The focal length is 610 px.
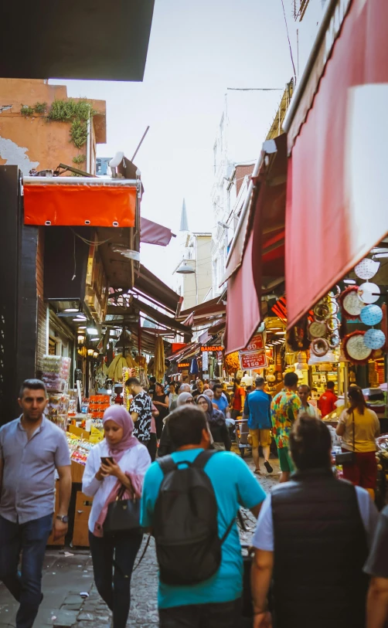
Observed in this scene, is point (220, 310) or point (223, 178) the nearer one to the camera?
point (220, 310)

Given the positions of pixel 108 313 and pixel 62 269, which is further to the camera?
pixel 108 313

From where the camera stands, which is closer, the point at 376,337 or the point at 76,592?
the point at 76,592

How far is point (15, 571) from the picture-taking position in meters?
4.90

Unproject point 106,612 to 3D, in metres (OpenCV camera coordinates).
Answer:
(-0.82, 2.78, 5.66)

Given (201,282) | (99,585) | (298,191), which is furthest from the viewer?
(201,282)

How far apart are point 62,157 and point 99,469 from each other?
39.8 feet

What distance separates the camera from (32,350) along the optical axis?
27.9 feet

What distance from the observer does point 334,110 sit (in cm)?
257

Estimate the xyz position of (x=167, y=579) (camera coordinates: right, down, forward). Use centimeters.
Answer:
(-13, 134, 306)

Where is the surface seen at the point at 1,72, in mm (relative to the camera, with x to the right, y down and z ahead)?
(-1792, -2257, 5664)

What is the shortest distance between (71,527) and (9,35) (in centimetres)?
609

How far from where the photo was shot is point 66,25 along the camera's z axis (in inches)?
195

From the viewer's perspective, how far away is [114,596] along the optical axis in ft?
15.2

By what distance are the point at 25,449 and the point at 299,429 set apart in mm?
2719

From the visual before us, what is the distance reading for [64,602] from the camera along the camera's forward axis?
590 centimetres

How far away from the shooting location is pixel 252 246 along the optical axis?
403 cm

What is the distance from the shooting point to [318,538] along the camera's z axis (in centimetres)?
288

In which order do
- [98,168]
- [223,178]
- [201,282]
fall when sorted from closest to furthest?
1. [98,168]
2. [223,178]
3. [201,282]

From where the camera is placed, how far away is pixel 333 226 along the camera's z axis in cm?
246

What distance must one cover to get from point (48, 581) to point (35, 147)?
11.6 m

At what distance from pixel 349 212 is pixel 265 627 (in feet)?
6.78

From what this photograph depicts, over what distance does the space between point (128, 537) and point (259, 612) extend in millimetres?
1899
